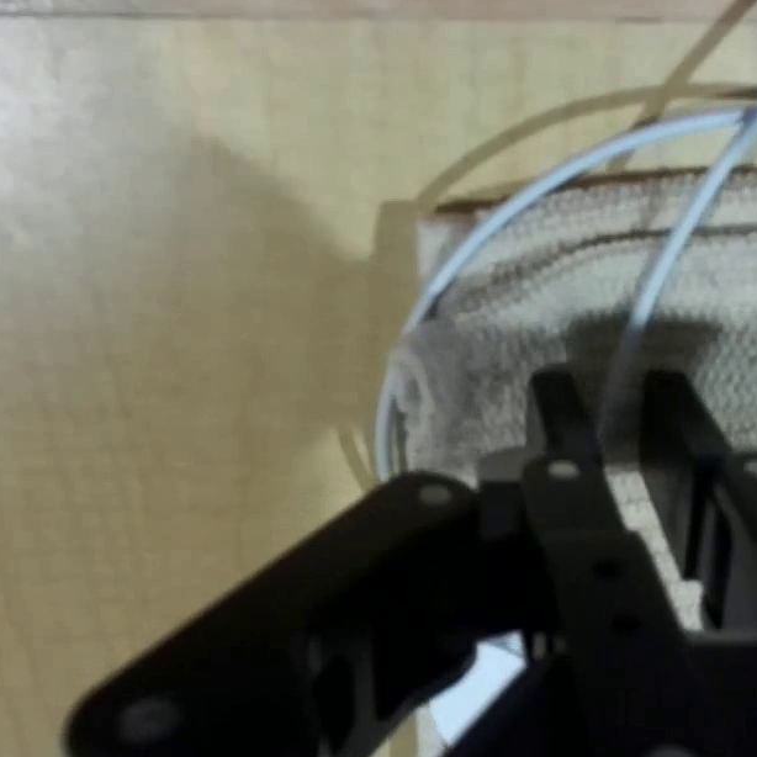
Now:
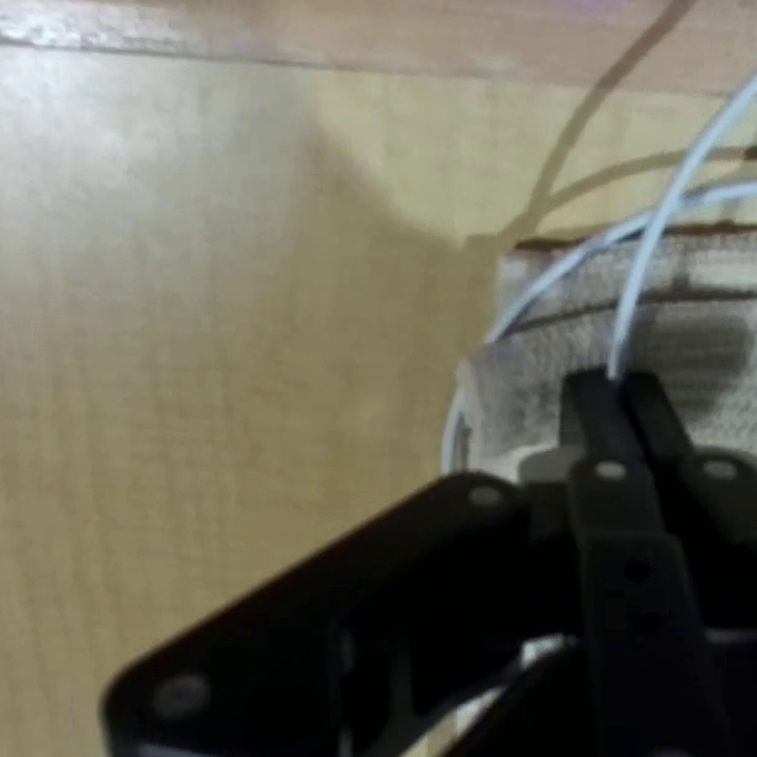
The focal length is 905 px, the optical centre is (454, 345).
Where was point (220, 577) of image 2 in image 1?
[133, 594]
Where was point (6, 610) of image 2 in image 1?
out of view
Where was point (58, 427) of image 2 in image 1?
out of view
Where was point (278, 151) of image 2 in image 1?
[146, 116]
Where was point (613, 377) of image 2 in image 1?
moved
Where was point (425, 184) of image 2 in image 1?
[315, 141]
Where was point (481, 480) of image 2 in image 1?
on the gripper
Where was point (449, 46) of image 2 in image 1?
out of view
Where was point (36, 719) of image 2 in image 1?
out of view
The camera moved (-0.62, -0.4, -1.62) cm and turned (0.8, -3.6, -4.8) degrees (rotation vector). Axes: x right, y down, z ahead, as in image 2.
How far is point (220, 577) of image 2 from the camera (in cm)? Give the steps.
Match in image 1: (133, 594)
Lens distortion: small
Without the rotation = (133, 594) rotated by (-0.8, 3.6, 4.8) degrees = (175, 577)
Parallax in x = 175 - 220 = -45 px
Pixels from centre = 175 - 454 = -279 px
Depth = (focal length × move right - pixels from centre × move ahead) / parallax = (905 × (-0.62) - (-279) × (-1.62)) / (-45) = (-561.1 - 451.98) / (-45) = -1013.08 / (-45) = 22.5 cm
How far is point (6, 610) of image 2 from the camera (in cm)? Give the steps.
Match in image 1: out of view, so can't triangulate
Depth ≈ 24.3 cm
